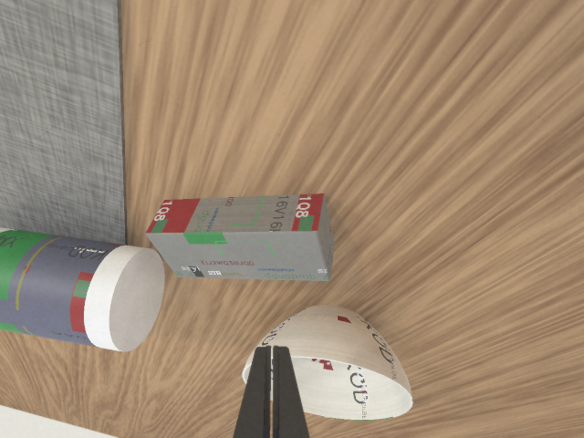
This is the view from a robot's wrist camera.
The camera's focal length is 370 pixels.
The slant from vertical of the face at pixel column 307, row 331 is 25°.
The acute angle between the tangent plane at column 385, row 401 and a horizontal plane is 73°.
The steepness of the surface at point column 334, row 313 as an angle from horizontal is 49°.
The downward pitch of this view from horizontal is 41°.
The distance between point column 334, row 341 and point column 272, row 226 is 87 mm.
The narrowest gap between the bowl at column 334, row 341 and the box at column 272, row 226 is 44 mm.
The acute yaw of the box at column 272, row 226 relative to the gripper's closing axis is 15°.
